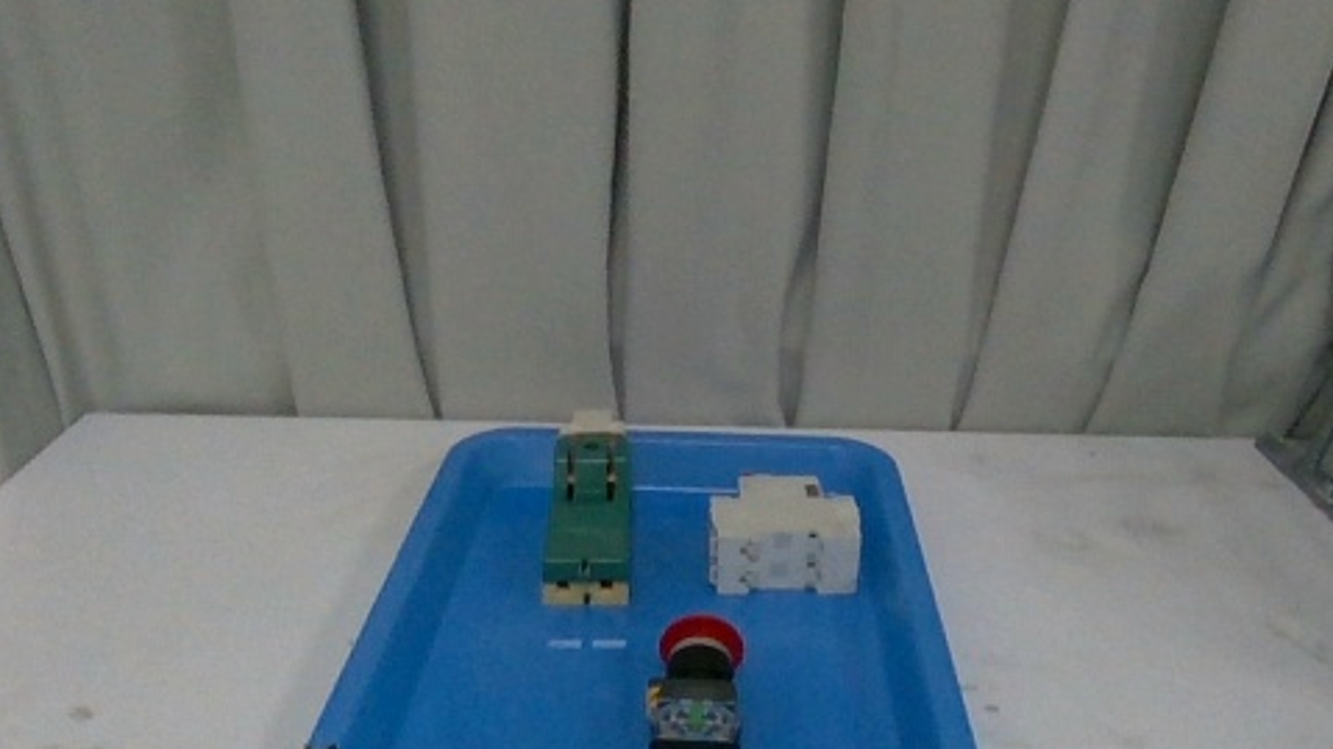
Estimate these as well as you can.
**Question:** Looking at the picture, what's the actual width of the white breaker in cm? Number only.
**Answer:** 7.8

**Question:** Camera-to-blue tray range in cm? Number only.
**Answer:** 50.7

